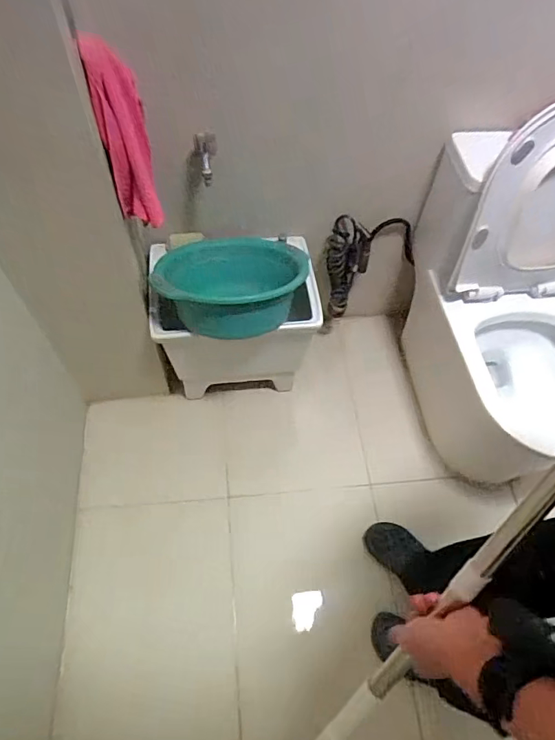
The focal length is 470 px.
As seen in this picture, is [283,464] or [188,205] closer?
[188,205]

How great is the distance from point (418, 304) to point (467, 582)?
3.353ft

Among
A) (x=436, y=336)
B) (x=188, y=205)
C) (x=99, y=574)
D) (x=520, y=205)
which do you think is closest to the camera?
(x=520, y=205)

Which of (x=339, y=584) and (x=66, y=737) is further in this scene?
(x=339, y=584)

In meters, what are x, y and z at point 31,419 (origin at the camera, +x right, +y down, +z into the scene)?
(-0.638, 0.128, 1.219)

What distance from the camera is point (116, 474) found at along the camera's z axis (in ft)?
4.08

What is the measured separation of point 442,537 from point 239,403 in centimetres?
66.9

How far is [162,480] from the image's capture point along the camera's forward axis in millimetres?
1265

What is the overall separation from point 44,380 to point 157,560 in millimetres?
562

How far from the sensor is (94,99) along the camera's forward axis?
2.308ft

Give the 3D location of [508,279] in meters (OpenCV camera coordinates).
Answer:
(0.544, -0.214, 1.106)

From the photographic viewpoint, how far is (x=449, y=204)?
47.79 inches

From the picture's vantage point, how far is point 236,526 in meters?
1.29

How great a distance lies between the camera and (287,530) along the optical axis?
1.31m

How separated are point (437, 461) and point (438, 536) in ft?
0.67

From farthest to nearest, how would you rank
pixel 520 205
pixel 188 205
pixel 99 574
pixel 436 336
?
1. pixel 436 336
2. pixel 99 574
3. pixel 188 205
4. pixel 520 205

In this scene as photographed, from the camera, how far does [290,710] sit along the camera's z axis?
1.24 m

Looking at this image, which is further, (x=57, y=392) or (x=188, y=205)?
(x=57, y=392)

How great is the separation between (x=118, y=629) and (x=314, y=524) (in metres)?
0.58

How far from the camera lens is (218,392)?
138.9 cm

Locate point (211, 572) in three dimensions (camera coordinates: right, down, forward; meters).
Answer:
(-0.181, 0.559, 1.296)

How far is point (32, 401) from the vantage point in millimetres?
1212

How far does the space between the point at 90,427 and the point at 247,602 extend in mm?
646
